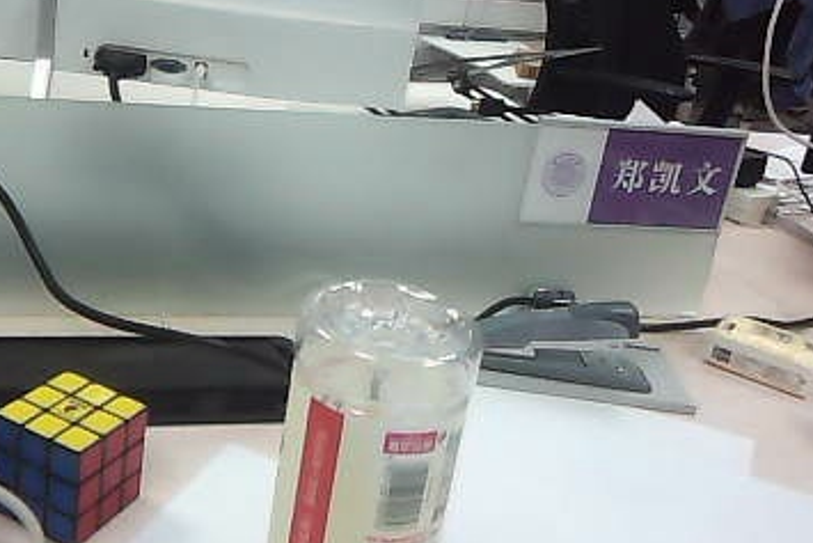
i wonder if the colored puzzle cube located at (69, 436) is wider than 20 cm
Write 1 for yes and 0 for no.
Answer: 0
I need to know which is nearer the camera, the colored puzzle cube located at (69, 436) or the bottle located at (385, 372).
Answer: the bottle
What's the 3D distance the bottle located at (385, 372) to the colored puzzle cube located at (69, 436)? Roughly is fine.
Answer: approximately 23 cm
